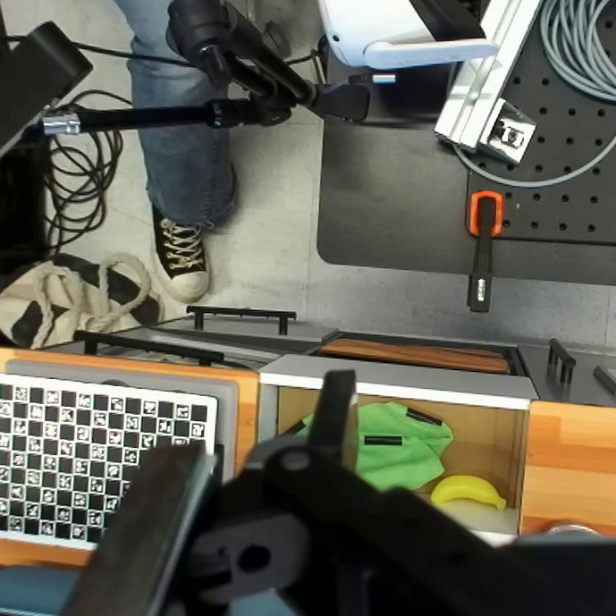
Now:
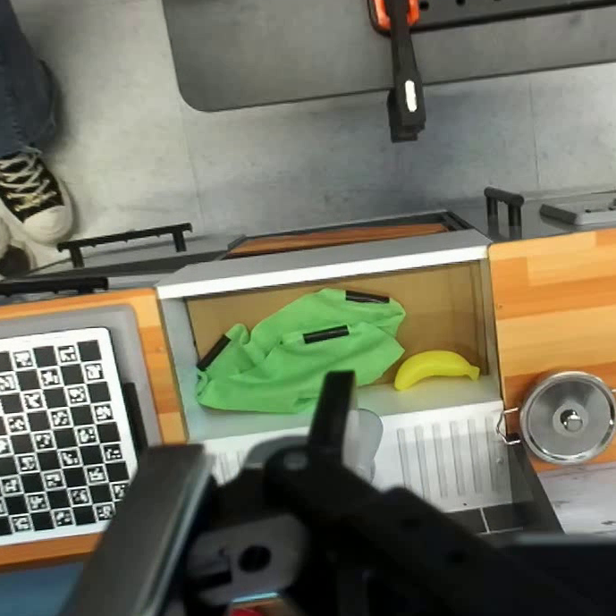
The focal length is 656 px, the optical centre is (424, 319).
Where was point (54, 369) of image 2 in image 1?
[170, 421]
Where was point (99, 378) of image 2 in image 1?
[200, 436]
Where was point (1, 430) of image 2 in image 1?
[118, 458]
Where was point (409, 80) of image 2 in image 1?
[482, 276]
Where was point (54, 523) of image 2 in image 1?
hidden
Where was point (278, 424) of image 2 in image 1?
hidden
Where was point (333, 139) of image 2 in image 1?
hidden
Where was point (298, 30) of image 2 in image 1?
[413, 222]
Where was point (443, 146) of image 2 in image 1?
[527, 290]
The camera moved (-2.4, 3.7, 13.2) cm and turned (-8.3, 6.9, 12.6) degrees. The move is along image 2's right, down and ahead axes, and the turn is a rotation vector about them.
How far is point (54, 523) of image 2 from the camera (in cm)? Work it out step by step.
Match in image 1: hidden, so can't triangulate
Depth ~ 65.1 cm
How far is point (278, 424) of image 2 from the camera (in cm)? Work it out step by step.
Match in image 1: hidden, so can't triangulate
Depth ~ 69.7 cm
